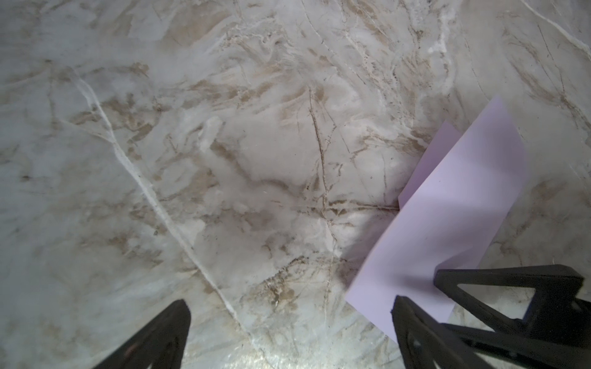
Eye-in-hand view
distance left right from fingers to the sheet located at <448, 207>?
13.4 centimetres right
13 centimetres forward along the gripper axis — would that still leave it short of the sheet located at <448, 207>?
no
